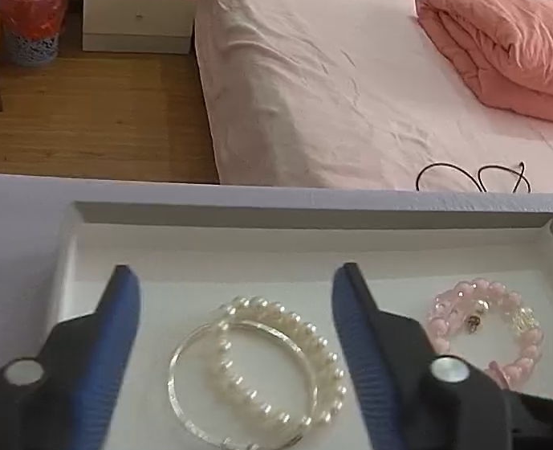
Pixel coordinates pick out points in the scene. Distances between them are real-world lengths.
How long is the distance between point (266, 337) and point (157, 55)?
1.756 m

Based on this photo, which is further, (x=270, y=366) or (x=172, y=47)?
(x=172, y=47)

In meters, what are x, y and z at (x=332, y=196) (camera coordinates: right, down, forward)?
(0.035, -0.017, 0.304)

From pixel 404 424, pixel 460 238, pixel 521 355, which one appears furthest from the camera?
pixel 460 238

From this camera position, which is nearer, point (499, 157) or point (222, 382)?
point (222, 382)

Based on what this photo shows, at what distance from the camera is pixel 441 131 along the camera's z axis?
3.363ft

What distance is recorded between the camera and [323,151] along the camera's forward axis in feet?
2.853

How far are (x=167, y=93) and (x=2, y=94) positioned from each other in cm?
58.3

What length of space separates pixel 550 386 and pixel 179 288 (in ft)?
0.742

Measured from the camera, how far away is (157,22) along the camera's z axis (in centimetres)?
168.9

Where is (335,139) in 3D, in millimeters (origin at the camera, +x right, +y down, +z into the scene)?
(111, -157, 905)

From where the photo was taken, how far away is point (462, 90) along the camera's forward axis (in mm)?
1201

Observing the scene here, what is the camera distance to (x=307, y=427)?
212mm

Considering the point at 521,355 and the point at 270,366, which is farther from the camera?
the point at 521,355

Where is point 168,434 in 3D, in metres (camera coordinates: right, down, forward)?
(-0.045, 0.093, 0.198)

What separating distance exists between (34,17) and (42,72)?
21.0 cm

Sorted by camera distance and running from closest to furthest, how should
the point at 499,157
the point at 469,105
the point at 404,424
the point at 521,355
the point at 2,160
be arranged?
the point at 404,424, the point at 521,355, the point at 499,157, the point at 469,105, the point at 2,160

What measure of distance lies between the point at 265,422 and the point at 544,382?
0.565ft

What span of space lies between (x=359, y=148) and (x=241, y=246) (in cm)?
67.5

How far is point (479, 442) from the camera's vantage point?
6.4 cm

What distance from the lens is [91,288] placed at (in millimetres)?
237

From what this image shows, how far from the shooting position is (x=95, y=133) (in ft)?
4.653

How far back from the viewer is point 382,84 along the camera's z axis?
1.101 meters
